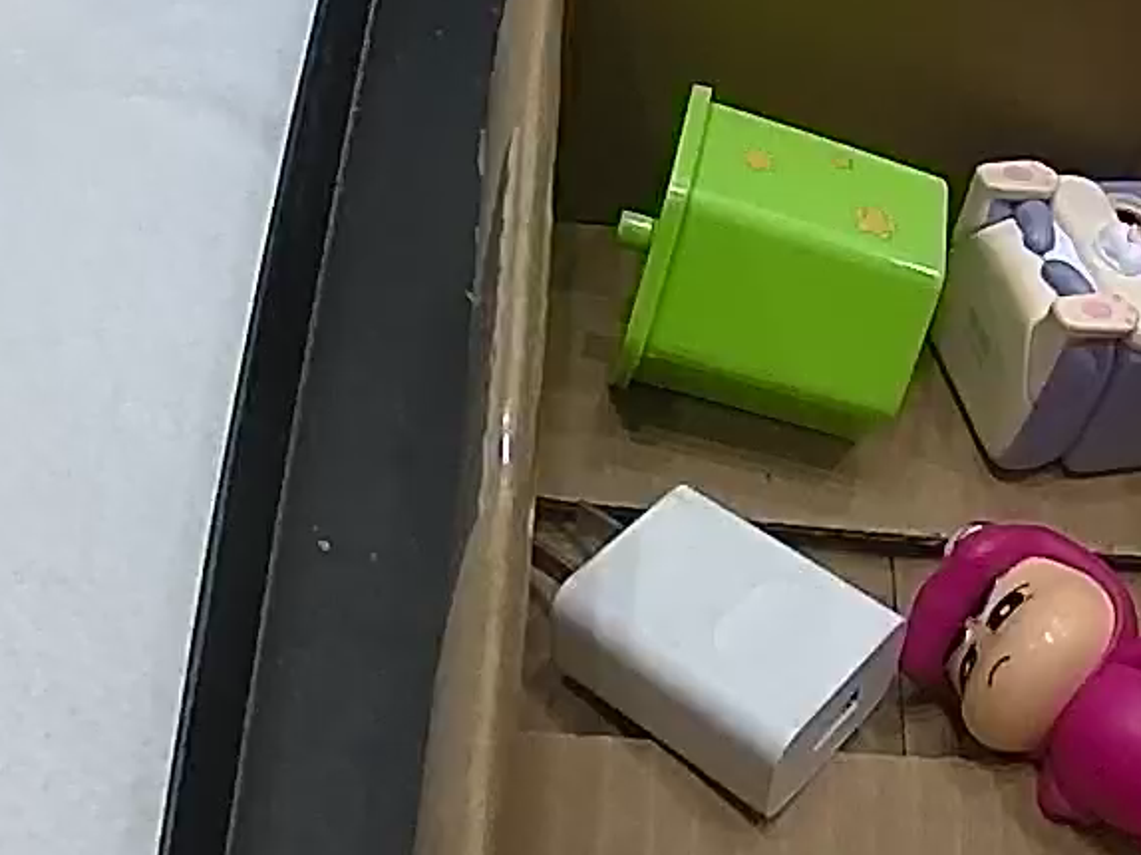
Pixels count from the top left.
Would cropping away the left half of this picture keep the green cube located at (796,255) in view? yes
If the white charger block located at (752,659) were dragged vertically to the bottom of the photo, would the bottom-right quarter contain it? yes
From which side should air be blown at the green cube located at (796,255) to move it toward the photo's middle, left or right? right
